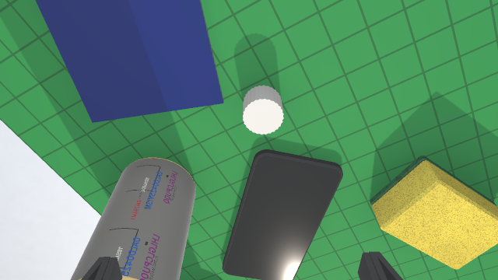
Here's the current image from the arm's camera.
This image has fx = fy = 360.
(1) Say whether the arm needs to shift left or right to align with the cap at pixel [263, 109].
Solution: Right.
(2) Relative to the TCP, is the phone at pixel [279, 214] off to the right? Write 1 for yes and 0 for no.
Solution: 1
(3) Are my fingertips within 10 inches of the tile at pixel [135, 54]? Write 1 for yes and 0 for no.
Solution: 1
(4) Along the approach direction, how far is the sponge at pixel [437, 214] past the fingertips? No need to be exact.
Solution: 13 centimeters.
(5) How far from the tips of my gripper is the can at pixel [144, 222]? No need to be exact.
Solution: 14 centimeters.
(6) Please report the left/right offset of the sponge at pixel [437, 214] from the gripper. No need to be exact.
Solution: Right: 16 centimeters.
